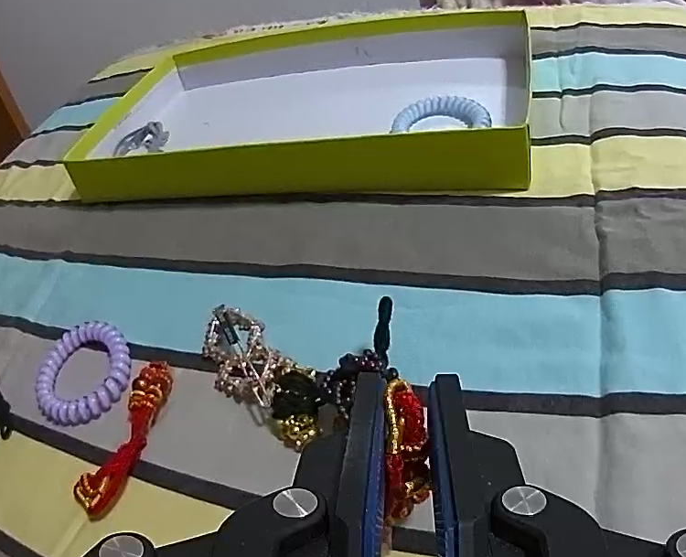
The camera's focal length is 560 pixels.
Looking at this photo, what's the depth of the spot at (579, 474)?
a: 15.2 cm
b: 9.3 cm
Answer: a
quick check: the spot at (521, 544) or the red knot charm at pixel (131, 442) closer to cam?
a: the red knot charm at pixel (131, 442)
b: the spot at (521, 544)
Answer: b
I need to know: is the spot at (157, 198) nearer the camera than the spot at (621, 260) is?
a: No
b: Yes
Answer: a
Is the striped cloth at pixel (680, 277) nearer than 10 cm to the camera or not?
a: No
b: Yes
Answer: a
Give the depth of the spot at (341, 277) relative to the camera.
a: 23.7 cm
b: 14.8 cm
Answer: a
